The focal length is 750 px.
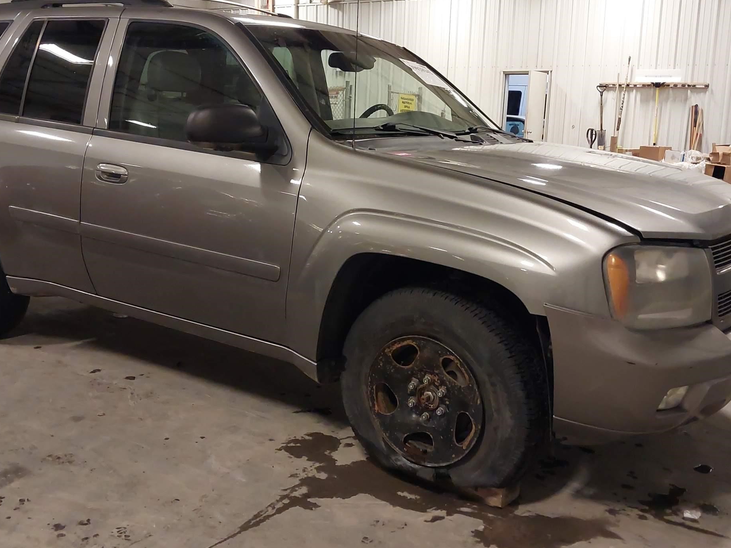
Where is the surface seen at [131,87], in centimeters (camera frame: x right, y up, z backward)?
(-97, 77, -307)

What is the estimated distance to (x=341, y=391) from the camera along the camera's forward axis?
9.49ft

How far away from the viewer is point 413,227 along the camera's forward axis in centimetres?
234

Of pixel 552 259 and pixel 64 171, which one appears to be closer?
pixel 552 259

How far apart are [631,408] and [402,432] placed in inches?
29.6

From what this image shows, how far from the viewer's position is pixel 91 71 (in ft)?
10.4

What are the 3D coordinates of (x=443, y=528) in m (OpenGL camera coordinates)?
(0.24, -0.77, -2.30)

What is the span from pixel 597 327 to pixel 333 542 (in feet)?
3.20

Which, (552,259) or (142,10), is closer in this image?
(552,259)

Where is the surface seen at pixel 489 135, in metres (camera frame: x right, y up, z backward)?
(0.56, 0.62, -3.36)

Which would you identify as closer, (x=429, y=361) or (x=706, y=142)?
(x=429, y=361)

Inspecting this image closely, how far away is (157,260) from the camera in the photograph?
296 cm

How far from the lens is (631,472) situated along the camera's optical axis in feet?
9.02

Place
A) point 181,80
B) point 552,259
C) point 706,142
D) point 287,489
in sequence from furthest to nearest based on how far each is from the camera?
point 706,142 > point 181,80 > point 287,489 > point 552,259

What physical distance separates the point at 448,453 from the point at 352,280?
2.12 feet

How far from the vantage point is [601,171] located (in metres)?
2.62

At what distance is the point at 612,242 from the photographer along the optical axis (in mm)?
2076

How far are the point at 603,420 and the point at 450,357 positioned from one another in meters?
0.49

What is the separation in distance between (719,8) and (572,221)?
36.3 feet

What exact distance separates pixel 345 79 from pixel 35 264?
164 cm

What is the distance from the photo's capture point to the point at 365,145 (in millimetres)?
2716

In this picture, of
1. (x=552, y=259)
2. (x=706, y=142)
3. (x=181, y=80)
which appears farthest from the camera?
(x=706, y=142)

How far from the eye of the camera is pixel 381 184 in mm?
2451
